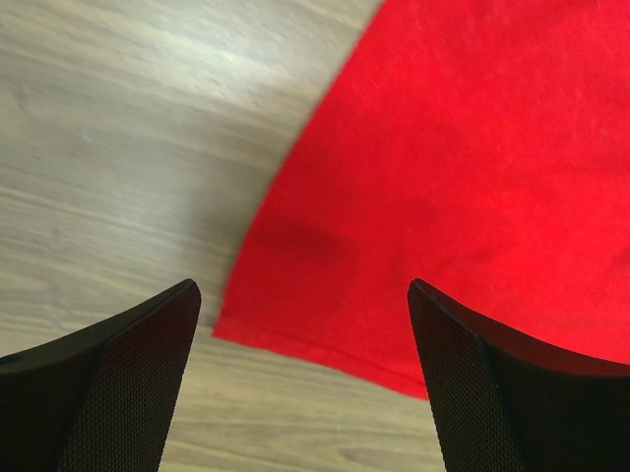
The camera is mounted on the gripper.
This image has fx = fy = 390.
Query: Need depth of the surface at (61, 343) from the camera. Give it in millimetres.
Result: 88 millimetres
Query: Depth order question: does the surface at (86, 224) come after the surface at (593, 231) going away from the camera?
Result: nope
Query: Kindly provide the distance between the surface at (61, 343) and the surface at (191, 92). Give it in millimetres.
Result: 111 millimetres
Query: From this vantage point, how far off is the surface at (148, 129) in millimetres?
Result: 161 millimetres
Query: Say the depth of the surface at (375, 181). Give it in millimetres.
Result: 180 millimetres
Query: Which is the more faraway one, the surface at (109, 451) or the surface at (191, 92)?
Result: the surface at (191, 92)
